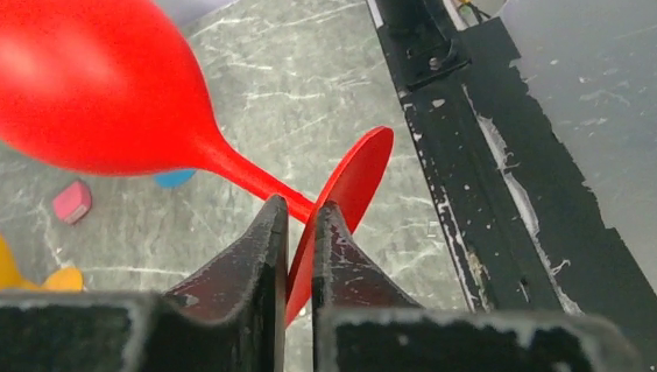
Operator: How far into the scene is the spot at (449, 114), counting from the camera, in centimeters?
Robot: Somewhere near 47.3 centimeters.
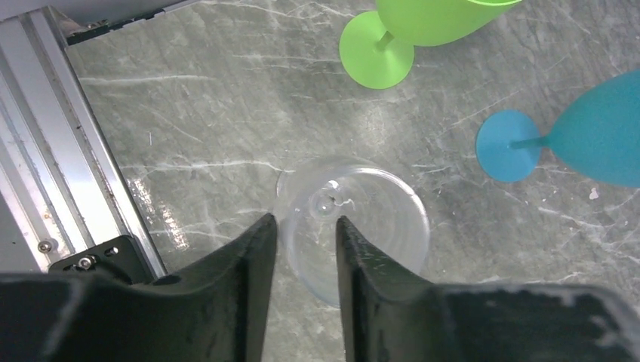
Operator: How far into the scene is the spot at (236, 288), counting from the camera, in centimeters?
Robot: Somewhere near 8.4 centimeters.
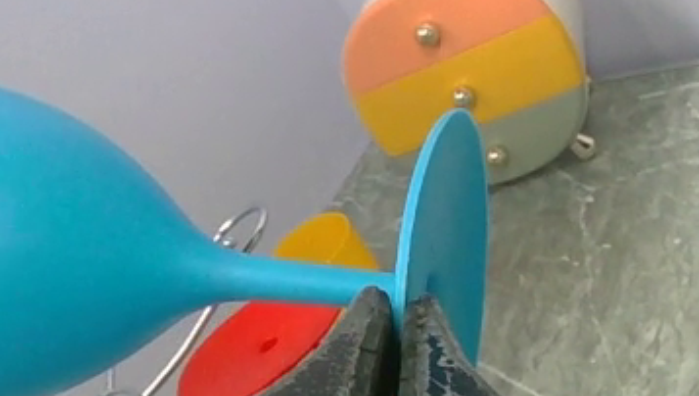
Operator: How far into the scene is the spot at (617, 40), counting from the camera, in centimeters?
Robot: Somewhere near 96.5 centimeters.
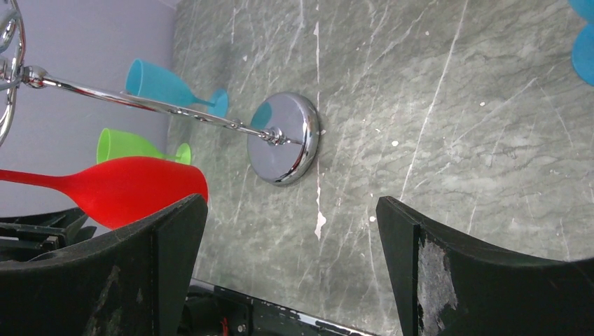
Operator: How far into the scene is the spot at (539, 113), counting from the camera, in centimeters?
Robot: Somewhere near 27.0 centimeters.
